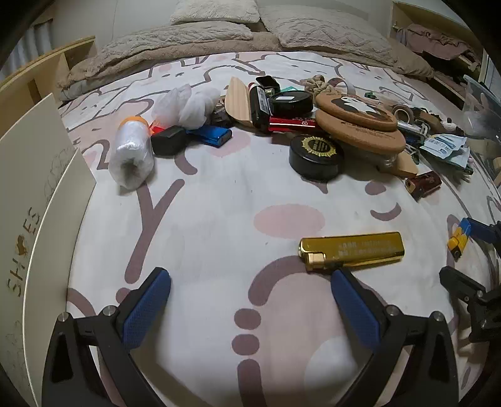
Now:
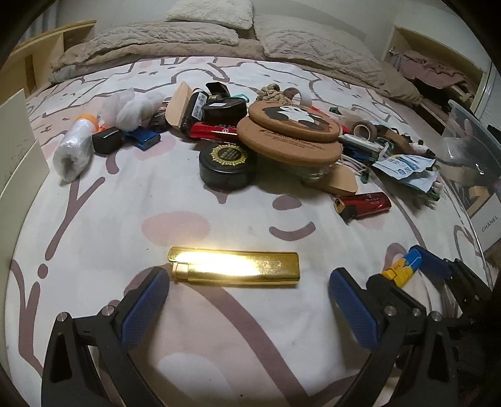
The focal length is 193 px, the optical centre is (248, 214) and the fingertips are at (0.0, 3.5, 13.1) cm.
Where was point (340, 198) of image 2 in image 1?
[410, 180]
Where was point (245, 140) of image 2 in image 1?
[333, 132]
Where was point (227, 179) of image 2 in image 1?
[322, 169]
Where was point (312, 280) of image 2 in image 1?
[411, 253]
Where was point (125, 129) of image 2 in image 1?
[190, 127]
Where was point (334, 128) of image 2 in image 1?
[392, 116]
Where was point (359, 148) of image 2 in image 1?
[405, 132]
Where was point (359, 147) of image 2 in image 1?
[406, 131]
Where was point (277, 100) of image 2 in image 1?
[330, 91]
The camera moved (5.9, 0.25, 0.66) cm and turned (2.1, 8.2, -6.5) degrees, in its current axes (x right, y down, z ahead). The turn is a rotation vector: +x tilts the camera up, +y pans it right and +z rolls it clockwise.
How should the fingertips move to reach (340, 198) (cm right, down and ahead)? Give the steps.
Match in image 1: (410, 180)
Lens distortion: too large to triangulate
Estimated depth: about 15.0 cm
Right of the camera: about 7.8 cm
Down from the camera: about -1.4 cm
Offset = (right, down, depth) - fingertips = (7.8, -1.4, 15.0) - (0.0, 3.5, 13.1) = (7.8, -4.9, 1.9) cm
Between the fingers? no
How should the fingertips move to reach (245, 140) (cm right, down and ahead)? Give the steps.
Match in image 1: (333, 132)
Lens distortion: too large to triangulate
Estimated depth: about 14.3 cm
Right of the camera: about -0.3 cm
Down from the camera: about -5.8 cm
Offset = (right, down, depth) - fingertips = (-0.3, -5.8, 14.3) - (0.0, 3.5, 13.1) = (-0.3, -9.3, 1.2) cm
Between the fingers? no
